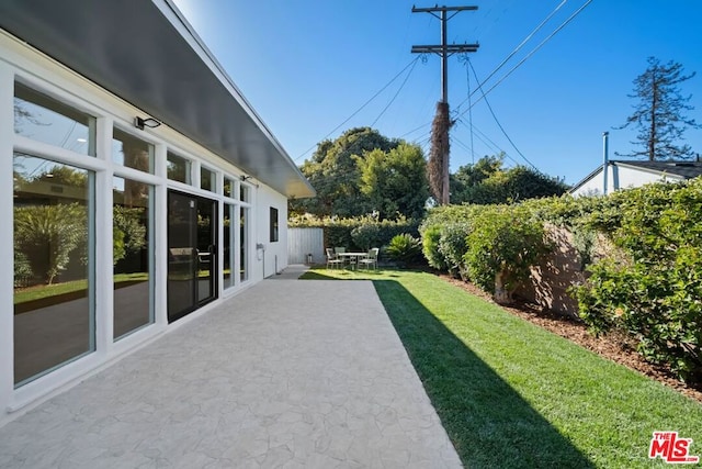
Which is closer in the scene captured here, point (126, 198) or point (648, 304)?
point (648, 304)

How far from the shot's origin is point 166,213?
4.73 metres

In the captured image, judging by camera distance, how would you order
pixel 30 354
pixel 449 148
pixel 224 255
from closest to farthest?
pixel 30 354 < pixel 224 255 < pixel 449 148

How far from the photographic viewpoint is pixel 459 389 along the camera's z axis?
2965mm

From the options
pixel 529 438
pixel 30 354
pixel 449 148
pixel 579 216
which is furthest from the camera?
pixel 449 148

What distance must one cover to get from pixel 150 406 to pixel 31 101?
9.24 ft

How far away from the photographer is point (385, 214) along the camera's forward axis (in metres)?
21.3

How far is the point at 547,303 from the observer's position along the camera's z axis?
6.14 metres

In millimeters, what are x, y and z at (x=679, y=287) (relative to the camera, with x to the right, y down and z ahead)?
(2838, 455, 2916)

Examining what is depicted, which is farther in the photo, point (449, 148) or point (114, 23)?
point (449, 148)

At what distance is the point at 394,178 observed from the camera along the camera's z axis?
68.3ft

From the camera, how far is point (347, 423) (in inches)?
97.6

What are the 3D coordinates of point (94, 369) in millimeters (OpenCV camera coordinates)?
(-2565, 1351, 3381)

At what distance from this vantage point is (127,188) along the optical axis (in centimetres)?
418

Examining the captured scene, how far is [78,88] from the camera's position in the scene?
3.25m

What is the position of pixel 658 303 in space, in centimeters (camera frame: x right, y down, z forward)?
(287, 64, 314)

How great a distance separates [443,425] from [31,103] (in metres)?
4.31

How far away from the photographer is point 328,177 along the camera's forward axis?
26.3 metres

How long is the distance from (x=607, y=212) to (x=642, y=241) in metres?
1.05

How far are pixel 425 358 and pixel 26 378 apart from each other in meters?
3.68

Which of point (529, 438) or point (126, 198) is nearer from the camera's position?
point (529, 438)

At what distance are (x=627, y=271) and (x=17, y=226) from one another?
5.92m

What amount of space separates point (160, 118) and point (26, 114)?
5.32 feet
